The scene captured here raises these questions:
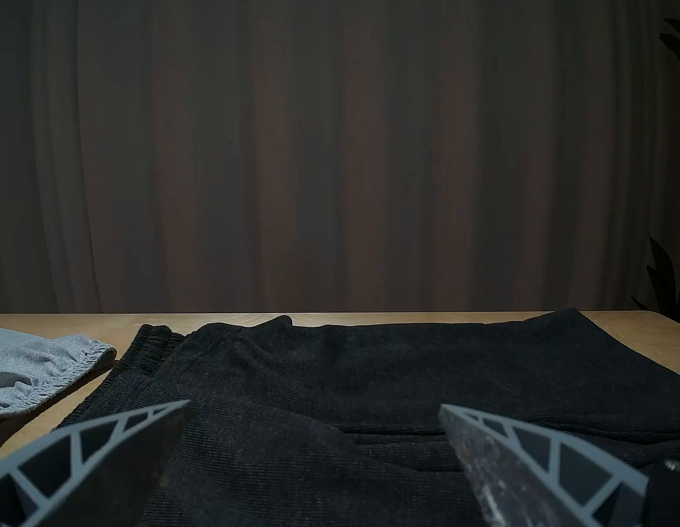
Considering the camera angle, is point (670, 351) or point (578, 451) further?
point (670, 351)

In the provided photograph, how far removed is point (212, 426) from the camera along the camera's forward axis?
199mm

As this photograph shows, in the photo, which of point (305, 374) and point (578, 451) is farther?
point (305, 374)

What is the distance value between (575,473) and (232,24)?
3.610 feet

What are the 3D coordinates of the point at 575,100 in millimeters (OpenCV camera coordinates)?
(596, -417, 930)

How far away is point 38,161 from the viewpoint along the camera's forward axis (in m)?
0.936

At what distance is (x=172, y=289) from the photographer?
1.022 meters

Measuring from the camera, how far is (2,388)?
26.7 centimetres

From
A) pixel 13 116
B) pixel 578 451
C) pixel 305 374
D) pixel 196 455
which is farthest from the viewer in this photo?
pixel 13 116

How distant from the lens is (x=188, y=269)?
101.3 cm

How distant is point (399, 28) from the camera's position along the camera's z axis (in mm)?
889

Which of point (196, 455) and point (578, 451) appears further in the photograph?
point (196, 455)

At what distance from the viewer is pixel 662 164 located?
96.6cm

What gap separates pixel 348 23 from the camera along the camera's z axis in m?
0.887

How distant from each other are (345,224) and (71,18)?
0.926m

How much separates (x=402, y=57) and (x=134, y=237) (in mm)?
821

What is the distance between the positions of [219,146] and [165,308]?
46.9cm

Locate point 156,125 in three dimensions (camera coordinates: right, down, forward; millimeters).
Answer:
(-465, -360, 942)

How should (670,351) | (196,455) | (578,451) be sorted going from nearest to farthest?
(578,451)
(196,455)
(670,351)

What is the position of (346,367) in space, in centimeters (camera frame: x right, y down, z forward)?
(0.6, 8.5, 31.1)

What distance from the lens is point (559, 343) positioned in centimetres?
36.4

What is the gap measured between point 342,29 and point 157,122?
51.0 centimetres

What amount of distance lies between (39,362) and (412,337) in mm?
357
